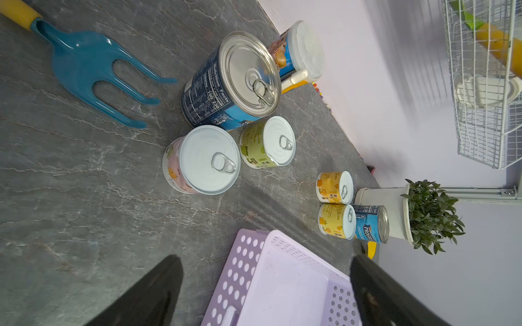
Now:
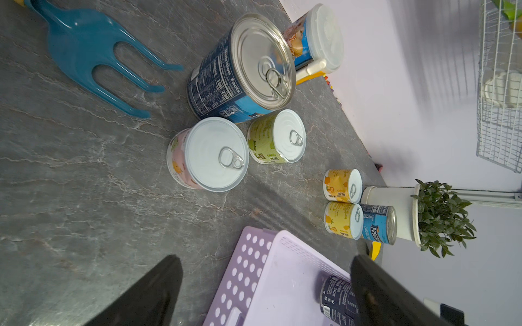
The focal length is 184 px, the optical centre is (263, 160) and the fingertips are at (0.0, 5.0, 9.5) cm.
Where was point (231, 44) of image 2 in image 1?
[220, 59]
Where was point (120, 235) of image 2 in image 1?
[118, 239]
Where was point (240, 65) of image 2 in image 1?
[228, 77]
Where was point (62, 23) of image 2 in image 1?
[65, 44]
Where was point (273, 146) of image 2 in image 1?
[264, 151]
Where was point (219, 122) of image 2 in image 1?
[211, 130]
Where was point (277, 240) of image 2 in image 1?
[269, 239]
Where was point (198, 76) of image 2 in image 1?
[190, 88]
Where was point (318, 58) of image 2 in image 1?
[300, 69]
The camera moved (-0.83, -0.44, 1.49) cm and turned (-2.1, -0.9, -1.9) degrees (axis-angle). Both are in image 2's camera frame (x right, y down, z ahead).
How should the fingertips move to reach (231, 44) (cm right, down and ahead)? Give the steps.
Match in image 1: (220, 59)
Lens distortion: small
Without the rotation = (220, 59) rotated by (2.1, 0.9, 1.9) degrees = (226, 49)
Parallax in x = 226 - 231 = -5 px, too small to triangulate
Depth by eye ≈ 15.6 cm
Right of the camera ≈ -2.7 cm
Down from the camera ≈ -9.3 cm
From the fingertips = (right, down, depth) - fingertips = (-2.7, -9.3, 15.6) - (0.0, 5.0, 9.5) = (-2.7, -14.3, 6.1) cm
If I closed now, would that point be between the fingertips? no
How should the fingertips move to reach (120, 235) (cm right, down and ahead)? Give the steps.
Match in image 1: (118, 239)
Lens distortion: small
Without the rotation = (118, 239) rotated by (2.1, 0.9, 1.9) degrees = (122, 226)
Parallax in y = 226 - 235 = -9 px, too small to triangulate
Depth by eye ≈ 18.6 cm
Right of the camera ≈ -14.6 cm
Down from the camera ≈ 7.1 cm
From the fingertips = (right, down, depth) - fingertips = (-14.6, 7.1, 18.6) - (0.0, 5.0, 9.5) = (-14.6, 2.1, 9.1) cm
If I closed now, would that point be between the fingertips? no
